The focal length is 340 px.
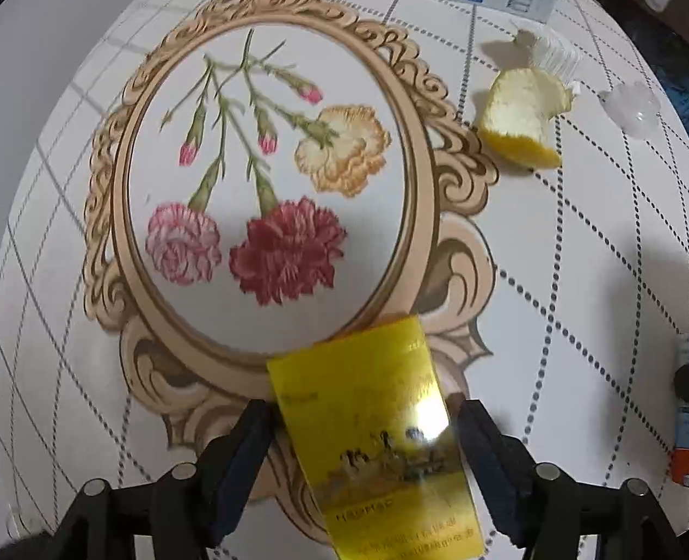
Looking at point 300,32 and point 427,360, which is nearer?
point 427,360

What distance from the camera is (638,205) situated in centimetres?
11.0

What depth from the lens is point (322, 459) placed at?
91 mm

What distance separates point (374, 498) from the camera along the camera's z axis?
8.8 cm

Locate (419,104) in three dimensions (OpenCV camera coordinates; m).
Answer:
(0.030, -0.075, 0.126)

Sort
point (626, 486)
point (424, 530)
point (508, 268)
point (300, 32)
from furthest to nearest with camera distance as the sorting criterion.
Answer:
point (300, 32), point (508, 268), point (424, 530), point (626, 486)

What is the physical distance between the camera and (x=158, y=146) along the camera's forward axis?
12.9 centimetres

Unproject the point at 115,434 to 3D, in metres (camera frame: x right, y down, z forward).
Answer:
(-0.091, 0.056, 0.098)

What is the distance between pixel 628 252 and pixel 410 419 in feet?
0.380

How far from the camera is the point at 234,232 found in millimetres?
115

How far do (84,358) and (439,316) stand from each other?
0.462 feet

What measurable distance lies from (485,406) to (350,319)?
0.053 m

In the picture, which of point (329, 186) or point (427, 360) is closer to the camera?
point (427, 360)

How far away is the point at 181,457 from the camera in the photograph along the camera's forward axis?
9.5cm

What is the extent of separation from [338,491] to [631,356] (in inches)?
4.79

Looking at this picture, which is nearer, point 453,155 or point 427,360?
point 427,360

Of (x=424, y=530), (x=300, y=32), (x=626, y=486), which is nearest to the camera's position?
(x=626, y=486)

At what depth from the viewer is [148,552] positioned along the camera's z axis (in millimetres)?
87

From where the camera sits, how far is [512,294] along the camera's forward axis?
4.06 inches

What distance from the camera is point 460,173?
0.116 m

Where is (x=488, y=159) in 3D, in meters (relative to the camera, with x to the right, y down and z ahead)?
(0.056, -0.049, 0.117)

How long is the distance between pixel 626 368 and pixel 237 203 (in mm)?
163

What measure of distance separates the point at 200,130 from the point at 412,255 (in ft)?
0.350
